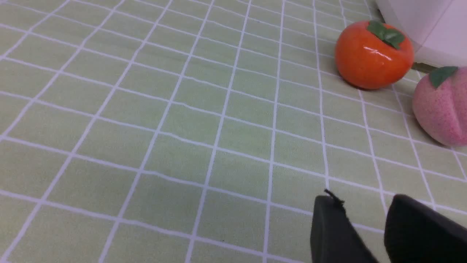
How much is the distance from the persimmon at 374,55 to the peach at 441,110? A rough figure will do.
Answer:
about 8 cm
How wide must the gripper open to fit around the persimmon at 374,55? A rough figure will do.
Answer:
about 8 cm
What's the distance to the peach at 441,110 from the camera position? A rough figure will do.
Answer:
about 31 cm
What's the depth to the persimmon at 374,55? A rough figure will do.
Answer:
about 34 cm
